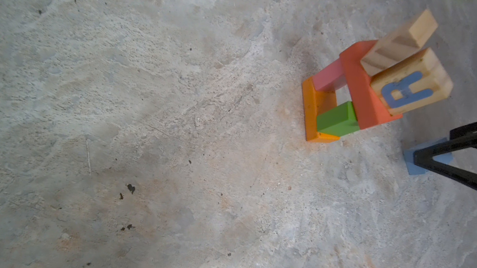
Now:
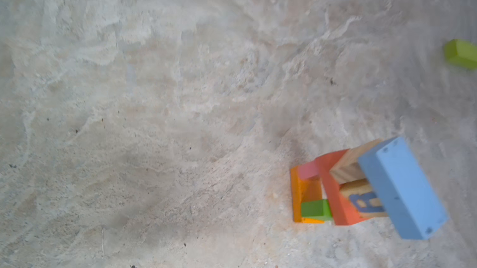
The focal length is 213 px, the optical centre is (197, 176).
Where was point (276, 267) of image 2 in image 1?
[289, 188]
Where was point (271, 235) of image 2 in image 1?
[284, 154]
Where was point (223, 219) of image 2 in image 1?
[232, 134]
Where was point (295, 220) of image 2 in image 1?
[307, 138]
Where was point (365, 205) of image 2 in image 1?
[401, 95]
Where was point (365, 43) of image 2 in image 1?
out of view
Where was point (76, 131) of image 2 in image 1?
[39, 11]
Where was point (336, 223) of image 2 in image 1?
[361, 126]
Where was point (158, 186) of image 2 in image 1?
[154, 92]
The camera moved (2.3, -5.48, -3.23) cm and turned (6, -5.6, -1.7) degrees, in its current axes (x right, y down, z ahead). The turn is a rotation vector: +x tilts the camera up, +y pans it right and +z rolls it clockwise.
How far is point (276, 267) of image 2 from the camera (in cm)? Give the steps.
Same point in image 1: (289, 188)
Lens distortion: small, but non-square pixels can throw off triangulation
Depth by eye ≈ 22.0 cm
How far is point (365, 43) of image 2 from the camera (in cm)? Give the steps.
Same point in image 1: out of view, so can't triangulate
Depth by eye ≈ 31.4 cm
